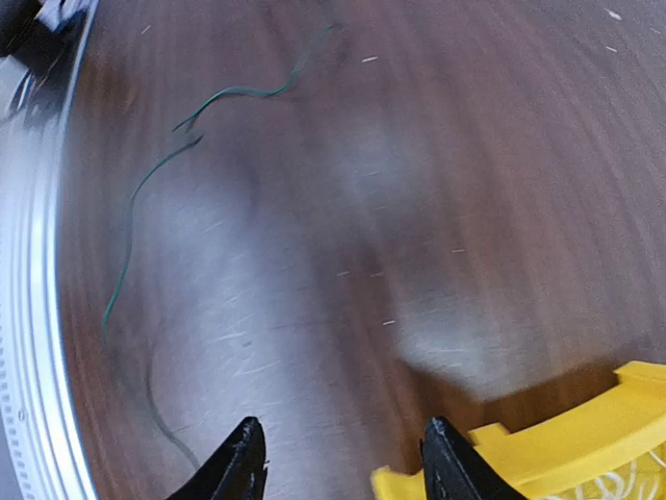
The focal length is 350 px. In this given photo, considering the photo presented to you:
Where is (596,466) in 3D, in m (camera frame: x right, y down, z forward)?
(0.086, 0.073, 0.080)

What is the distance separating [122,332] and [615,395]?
11.62 inches

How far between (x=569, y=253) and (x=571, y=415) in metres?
0.088

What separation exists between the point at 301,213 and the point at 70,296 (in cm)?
19.6

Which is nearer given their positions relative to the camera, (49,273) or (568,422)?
(568,422)

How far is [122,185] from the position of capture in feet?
0.755

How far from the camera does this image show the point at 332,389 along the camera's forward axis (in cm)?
17.5

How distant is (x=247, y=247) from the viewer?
0.659 ft

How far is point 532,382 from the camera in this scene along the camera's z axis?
15.8 centimetres

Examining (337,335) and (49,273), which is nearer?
(337,335)

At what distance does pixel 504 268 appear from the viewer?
174 millimetres

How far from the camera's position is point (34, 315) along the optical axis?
0.724 feet

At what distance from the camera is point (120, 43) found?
282mm

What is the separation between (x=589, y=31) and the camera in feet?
0.649

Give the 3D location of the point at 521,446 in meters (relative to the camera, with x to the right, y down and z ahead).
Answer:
(0.077, 0.083, 0.119)

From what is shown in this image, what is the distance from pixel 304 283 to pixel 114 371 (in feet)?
0.489

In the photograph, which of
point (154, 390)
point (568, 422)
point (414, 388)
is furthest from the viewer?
point (154, 390)

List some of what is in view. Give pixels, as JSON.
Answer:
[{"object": "metal rail", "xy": [31, 313]}]
